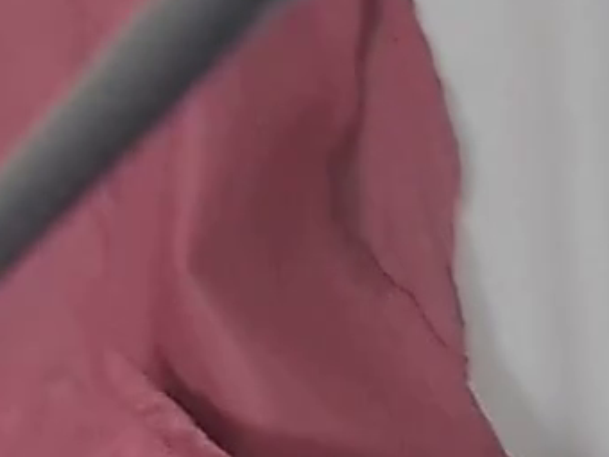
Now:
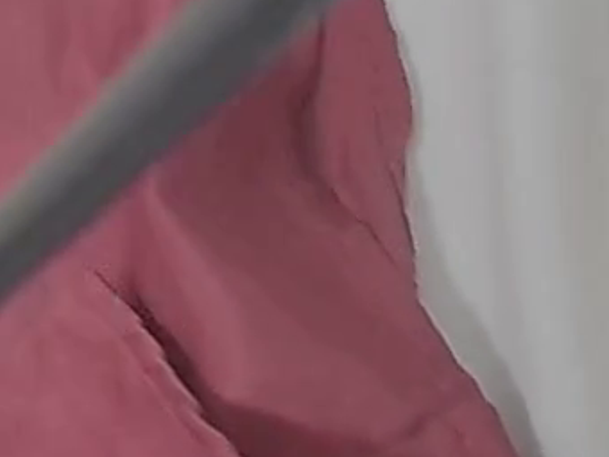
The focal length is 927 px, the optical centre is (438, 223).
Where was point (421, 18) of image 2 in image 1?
[472, 69]
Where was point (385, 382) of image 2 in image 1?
out of view
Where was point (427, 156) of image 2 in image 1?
[480, 218]
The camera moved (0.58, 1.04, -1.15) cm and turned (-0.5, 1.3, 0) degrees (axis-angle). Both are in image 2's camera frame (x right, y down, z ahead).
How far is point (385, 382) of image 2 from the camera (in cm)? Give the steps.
Match in image 1: out of view, so can't triangulate
Estimated depth ~ 15.2 cm
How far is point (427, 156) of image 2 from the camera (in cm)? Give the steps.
Match in image 1: (480, 218)
Lens distortion: small
With the camera's turn undone = (480, 218) rotated by (0.5, -1.3, 0) degrees = (459, 210)
Parallax in y = 210 - 156 = 54 px
Pixels from centre = 210 - 223 = -13 px
Depth = (focal length * move down - pixels from centre * move ahead) / parallax = (927 * 1.04 - (-13) * (-1.15)) / 54 = (964.08 - 14.95) / 54 = 949.13 / 54 = 17.6 cm
